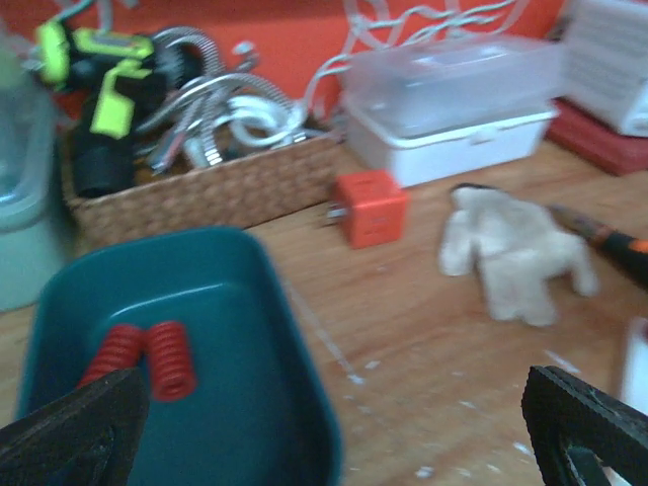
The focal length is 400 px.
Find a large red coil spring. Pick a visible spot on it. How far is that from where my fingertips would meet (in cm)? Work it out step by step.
Where the fingertips would meet: pixel (333, 386), depth ≈ 9.5 cm
Large red coil spring: pixel (167, 341), depth ≈ 29.1 cm
Forward = object depth - fingertip depth = 29.1 - 9.5 = 19.6 cm
Right of the fingertips ≈ -12.2 cm
Down from the fingertips ≈ 3.6 cm
Distance = √(forward² + right² + down²) = √(19.6² + (-12.2)² + 3.6²) = 23.4 cm
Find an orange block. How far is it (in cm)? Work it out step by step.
Pixel: (370, 203)
Edges: (335, 214), (408, 202)
Apparent span = √((408 - 335)² + (214 - 202)²) = 74 px
True span ≈ 7.5 cm
Depth = focal length · true span / apparent span = 400 · 7.5 / 74 = 40.5 cm
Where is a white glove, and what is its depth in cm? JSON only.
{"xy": [500, 233], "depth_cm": 41.9}
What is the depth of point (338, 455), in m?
0.20
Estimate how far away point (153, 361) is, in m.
0.28
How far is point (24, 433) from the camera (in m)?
0.06
